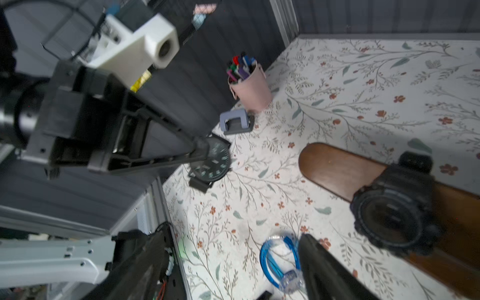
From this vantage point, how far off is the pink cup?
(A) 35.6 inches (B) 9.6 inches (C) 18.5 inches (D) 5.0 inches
C
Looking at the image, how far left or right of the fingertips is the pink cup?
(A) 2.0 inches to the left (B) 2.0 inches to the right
B
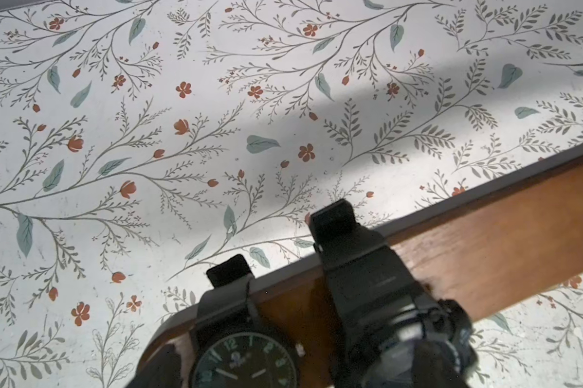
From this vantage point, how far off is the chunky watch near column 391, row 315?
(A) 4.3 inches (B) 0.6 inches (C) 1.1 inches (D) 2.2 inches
A
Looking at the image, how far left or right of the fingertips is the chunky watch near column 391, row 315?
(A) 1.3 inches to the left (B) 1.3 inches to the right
B
